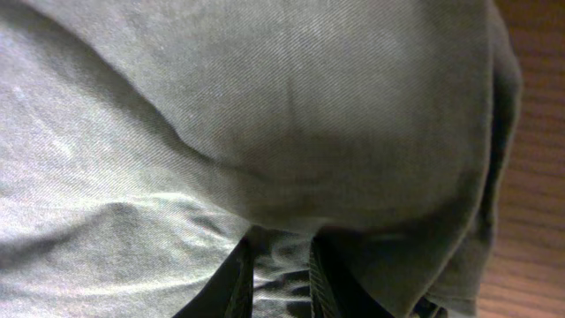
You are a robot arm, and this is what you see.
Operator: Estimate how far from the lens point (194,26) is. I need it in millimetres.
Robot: 72
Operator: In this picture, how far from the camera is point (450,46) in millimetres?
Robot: 70
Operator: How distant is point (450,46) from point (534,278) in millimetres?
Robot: 75
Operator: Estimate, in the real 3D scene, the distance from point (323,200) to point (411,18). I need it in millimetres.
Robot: 52
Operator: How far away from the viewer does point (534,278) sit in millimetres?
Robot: 86
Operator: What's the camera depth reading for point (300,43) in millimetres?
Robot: 72
